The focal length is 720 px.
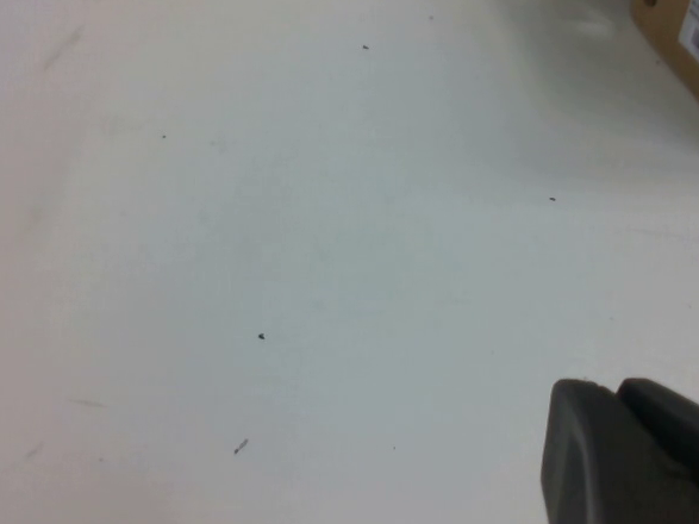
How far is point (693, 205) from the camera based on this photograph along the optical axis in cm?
36.8

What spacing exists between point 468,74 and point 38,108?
0.257 meters

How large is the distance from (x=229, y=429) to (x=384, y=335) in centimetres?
7.5

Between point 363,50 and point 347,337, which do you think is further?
point 363,50

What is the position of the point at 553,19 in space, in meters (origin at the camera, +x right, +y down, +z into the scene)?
(0.144, -0.172, 0.527)

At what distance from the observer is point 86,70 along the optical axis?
44.4cm

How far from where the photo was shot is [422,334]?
0.294 m

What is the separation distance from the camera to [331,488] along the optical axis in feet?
0.788

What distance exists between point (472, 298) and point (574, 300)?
4.4 centimetres

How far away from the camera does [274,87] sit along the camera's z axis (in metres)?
0.439

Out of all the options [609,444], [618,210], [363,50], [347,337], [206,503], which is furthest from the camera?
[363,50]

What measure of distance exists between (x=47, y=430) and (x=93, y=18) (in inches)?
13.31

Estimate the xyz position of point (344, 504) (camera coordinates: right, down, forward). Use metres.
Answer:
(-0.002, 0.080, 0.236)

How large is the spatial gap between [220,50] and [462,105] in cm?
16.0

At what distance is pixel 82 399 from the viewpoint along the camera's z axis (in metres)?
0.264

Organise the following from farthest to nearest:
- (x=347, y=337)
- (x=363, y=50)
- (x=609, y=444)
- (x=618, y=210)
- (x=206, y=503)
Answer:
(x=363, y=50) > (x=618, y=210) > (x=347, y=337) > (x=206, y=503) > (x=609, y=444)

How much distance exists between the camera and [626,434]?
0.092 m

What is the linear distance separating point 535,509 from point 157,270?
182 millimetres

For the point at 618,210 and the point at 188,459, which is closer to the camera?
the point at 188,459

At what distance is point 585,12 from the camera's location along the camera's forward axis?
53.8cm

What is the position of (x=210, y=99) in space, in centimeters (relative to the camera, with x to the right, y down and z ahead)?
(-8.1, -9.5, 42.6)

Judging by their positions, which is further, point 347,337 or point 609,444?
point 347,337

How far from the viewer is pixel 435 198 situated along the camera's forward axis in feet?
1.192
